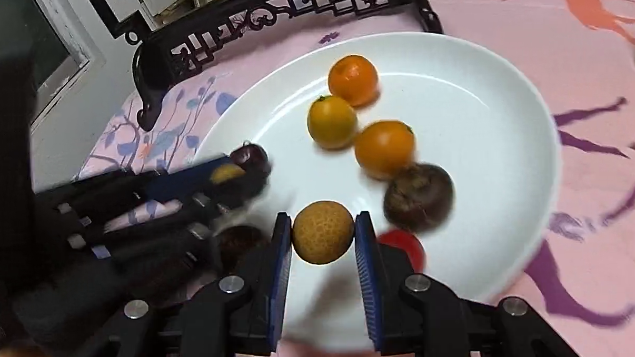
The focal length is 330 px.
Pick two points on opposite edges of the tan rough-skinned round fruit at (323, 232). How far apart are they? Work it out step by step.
Real size ~ 2.5 cm
Edge pixels: (323, 200), (323, 265)
Apparent size = 265 - 200 = 65 px
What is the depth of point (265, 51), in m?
0.408
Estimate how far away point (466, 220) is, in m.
0.169
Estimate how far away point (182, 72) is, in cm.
42.4
